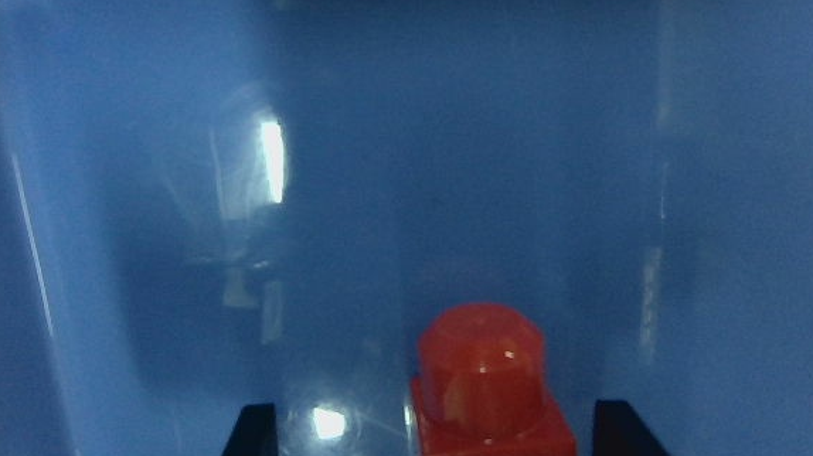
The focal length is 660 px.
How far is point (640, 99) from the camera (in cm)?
16.8
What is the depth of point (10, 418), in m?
0.170
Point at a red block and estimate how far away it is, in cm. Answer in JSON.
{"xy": [493, 425], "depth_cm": 15.1}
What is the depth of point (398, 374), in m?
0.188
